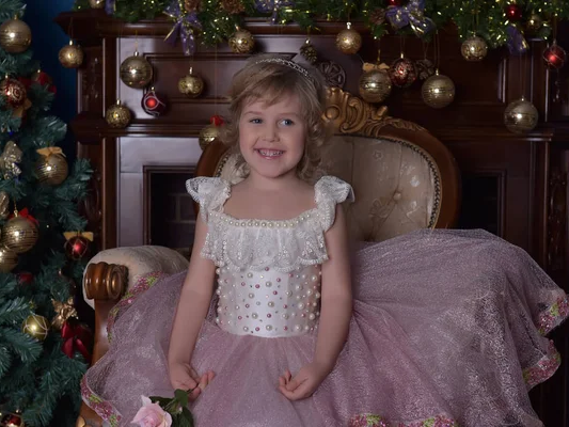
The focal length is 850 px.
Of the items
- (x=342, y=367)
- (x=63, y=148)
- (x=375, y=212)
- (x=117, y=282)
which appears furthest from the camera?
(x=63, y=148)

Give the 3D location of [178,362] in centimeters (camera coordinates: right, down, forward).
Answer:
(-25, 36, 204)

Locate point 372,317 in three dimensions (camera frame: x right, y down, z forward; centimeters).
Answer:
(22, 26, 218)

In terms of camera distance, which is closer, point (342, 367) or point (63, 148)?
point (342, 367)

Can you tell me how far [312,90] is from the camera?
220 centimetres

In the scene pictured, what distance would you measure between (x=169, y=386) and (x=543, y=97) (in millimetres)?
2037

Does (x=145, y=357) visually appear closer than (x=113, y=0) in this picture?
Yes

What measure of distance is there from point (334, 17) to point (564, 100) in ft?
3.25

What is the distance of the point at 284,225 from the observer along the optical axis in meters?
2.17

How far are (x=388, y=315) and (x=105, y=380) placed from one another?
73 centimetres

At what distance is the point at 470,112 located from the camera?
132 inches

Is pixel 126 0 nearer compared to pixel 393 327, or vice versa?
pixel 393 327

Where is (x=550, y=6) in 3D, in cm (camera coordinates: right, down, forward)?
(97, -75, 311)

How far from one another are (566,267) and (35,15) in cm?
248

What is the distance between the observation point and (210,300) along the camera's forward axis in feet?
7.35

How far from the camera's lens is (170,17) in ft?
10.4

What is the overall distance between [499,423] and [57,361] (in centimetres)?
179

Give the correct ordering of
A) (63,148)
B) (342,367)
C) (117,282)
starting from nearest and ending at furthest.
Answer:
(342,367) < (117,282) < (63,148)

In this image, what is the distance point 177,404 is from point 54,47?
7.82 feet

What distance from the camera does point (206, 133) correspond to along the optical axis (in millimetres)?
3160

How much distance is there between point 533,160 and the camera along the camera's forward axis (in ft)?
11.0

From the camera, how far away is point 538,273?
94.8 inches

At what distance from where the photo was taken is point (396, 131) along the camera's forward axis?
2.98 m
